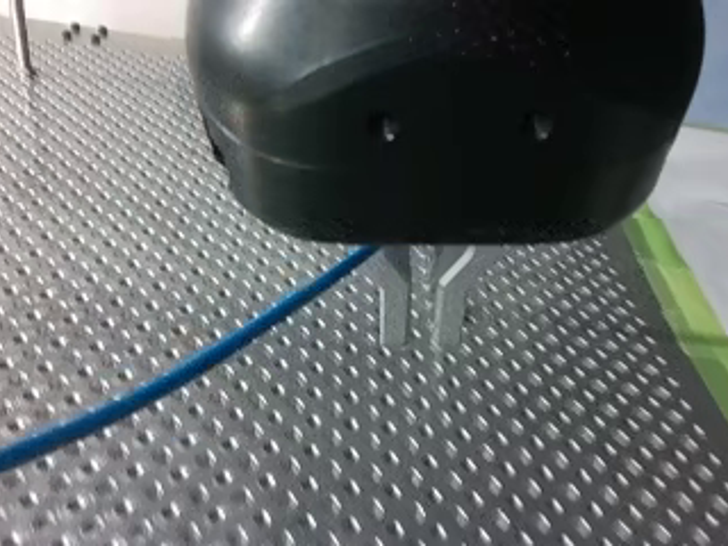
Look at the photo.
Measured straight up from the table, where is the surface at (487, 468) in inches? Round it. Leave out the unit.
0
